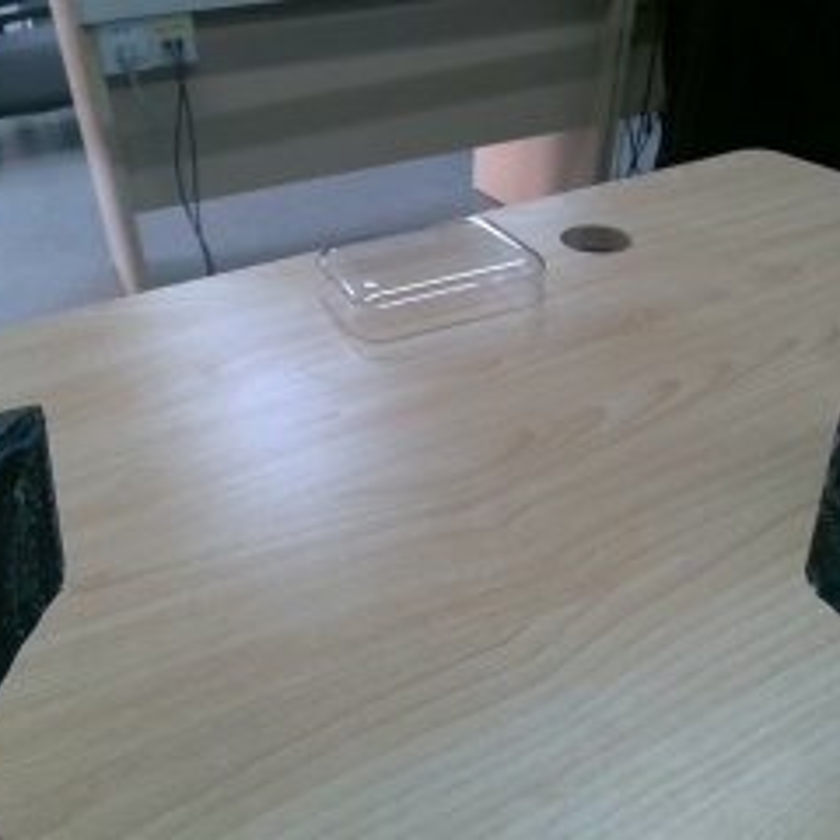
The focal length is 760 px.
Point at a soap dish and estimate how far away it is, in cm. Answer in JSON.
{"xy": [442, 274], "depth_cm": 46.6}
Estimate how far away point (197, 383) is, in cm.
42.1
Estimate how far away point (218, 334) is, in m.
0.462
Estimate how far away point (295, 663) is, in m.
0.270
